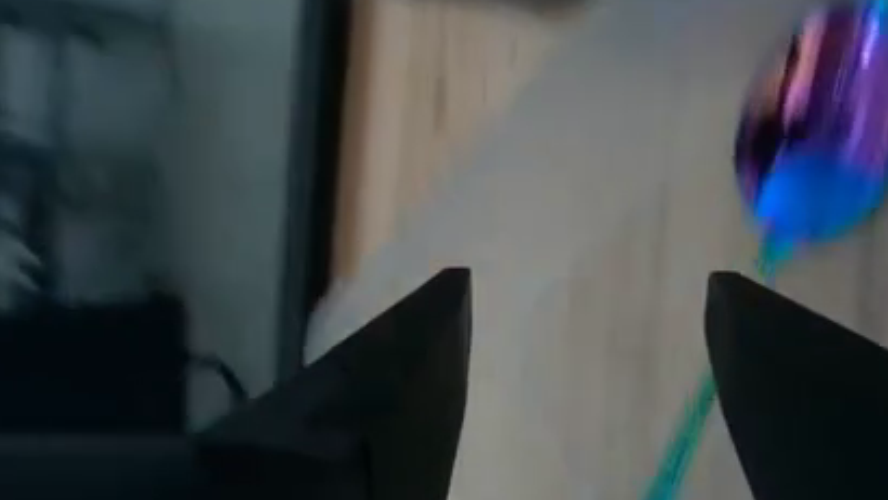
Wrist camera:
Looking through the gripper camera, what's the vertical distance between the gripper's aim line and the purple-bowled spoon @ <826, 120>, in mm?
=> Up 11 mm
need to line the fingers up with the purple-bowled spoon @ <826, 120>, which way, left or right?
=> Right
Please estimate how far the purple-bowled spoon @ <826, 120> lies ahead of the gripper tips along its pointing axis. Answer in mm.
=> 78 mm
